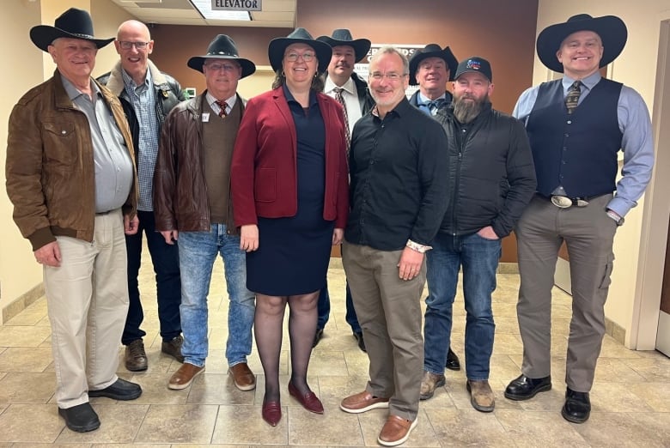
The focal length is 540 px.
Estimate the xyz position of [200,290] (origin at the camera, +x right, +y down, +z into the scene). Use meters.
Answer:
(-0.72, 0.36, 2.90)

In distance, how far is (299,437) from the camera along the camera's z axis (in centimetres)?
243

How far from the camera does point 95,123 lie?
2.47m

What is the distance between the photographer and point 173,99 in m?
3.07

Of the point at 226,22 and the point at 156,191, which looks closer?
the point at 156,191

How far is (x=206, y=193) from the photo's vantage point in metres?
2.71

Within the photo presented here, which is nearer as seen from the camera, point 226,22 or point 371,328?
point 371,328

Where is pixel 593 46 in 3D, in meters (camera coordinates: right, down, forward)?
(1.24, -0.85, 2.59)

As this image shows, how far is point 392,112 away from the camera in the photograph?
2.29 metres

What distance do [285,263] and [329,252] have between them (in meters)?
0.24

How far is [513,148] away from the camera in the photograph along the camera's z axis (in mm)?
2549

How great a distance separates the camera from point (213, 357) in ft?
10.9

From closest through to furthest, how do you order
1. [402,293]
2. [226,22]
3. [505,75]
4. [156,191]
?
[402,293]
[156,191]
[505,75]
[226,22]

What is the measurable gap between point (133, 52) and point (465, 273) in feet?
6.78

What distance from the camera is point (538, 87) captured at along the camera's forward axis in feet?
9.29

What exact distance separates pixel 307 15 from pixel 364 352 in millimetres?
3378

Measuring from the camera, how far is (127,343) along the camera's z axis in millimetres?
3221

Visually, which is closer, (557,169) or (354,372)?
(557,169)

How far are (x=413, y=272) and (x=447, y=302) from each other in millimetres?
586

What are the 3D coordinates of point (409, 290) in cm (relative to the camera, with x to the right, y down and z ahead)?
(32, 29, 233)

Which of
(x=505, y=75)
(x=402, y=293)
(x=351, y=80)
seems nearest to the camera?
(x=402, y=293)

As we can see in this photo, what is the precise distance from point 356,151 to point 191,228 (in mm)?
942

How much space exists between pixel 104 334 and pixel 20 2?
2707 millimetres
